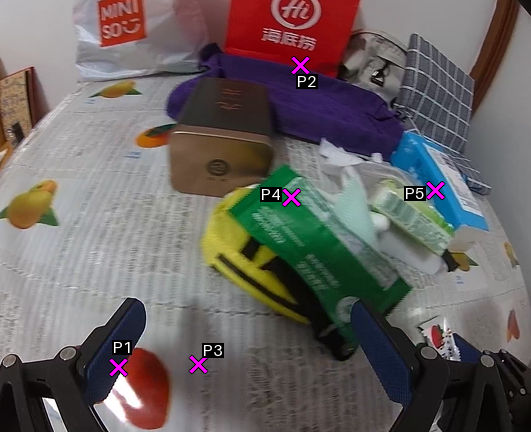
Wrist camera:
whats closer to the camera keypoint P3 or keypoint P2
keypoint P3
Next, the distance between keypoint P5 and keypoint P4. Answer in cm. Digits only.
19.6
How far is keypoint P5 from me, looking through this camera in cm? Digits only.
23.7
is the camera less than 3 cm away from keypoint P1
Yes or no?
No.
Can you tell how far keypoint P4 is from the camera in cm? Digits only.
16.4
